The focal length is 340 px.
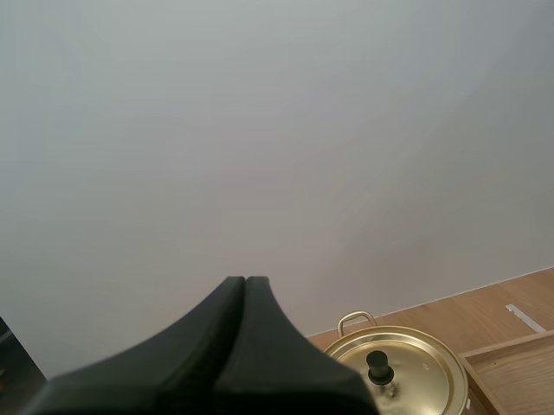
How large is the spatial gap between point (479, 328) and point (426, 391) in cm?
20.9

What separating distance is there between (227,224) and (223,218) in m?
0.01

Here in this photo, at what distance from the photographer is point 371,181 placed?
1.665 ft

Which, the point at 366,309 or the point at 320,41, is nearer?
the point at 320,41

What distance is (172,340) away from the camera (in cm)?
7.1

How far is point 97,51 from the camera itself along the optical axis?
432mm

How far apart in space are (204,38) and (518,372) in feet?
1.86

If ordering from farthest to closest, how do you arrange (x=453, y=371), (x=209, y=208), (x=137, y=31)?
(x=209, y=208), (x=137, y=31), (x=453, y=371)

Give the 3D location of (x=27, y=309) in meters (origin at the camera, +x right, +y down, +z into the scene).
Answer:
(-0.420, 0.168, 0.546)

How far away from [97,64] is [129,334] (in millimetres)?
428

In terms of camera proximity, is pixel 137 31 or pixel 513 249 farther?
pixel 513 249

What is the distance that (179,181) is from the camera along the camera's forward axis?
1.620 ft

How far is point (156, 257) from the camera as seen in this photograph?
53.0 cm

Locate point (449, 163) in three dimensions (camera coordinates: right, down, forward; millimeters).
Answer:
(250, -65, 504)

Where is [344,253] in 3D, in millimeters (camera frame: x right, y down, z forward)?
(99, 76, 544)

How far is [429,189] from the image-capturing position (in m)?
0.52

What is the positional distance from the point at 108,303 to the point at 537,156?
715 mm

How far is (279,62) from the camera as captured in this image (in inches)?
17.63

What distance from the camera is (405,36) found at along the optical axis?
0.44 meters

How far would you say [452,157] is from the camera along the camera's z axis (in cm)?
50.1

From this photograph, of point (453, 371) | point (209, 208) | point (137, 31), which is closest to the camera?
point (453, 371)

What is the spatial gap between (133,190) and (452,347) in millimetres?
512

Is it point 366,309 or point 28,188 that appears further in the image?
point 366,309
